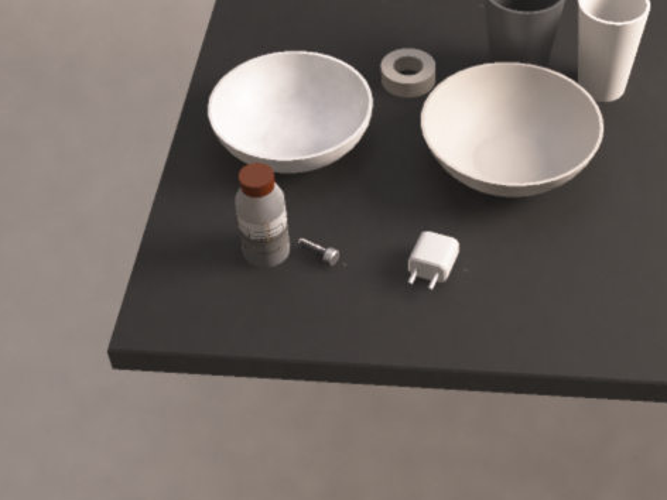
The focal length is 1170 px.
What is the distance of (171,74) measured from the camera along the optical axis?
8.514 feet

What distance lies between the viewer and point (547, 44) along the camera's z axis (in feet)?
3.853

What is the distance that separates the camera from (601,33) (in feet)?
3.703

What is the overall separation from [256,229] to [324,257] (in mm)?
70

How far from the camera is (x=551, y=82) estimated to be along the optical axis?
3.798 feet

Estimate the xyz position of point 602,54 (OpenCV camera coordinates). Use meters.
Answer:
(0.269, -0.196, 1.149)

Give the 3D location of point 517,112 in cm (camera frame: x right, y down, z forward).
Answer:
(18.7, -14.0, 117.6)

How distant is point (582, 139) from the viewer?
1.126m

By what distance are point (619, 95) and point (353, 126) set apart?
11.15 inches

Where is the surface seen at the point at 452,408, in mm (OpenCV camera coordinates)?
(202, 270, 1978)

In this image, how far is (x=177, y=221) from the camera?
111.7cm

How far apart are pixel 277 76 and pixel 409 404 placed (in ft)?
3.002

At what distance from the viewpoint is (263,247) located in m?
1.053

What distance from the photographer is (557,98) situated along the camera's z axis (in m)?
1.158

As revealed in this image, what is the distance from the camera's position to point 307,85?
47.64 inches
